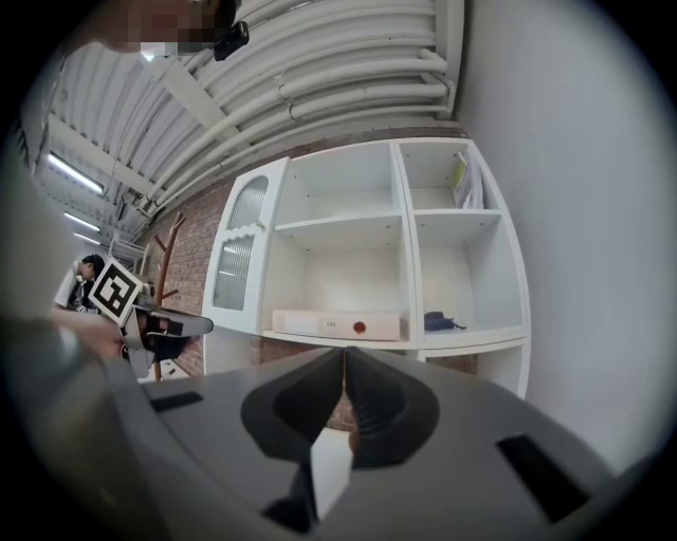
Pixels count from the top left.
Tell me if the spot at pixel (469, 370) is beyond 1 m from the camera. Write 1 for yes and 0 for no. 0
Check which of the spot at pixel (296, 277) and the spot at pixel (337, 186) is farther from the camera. The spot at pixel (337, 186)
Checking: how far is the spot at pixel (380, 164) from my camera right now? 0.556 m
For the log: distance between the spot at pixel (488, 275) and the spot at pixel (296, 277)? 0.659 m
